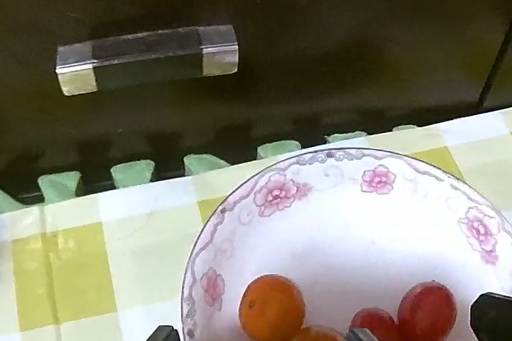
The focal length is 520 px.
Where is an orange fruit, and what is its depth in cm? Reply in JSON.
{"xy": [273, 310], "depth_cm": 23.6}
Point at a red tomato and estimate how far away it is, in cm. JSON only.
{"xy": [427, 310], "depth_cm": 23.7}
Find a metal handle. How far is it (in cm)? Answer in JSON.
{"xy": [181, 53], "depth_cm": 24.0}
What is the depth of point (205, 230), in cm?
25.1
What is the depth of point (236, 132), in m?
0.32
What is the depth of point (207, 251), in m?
0.25
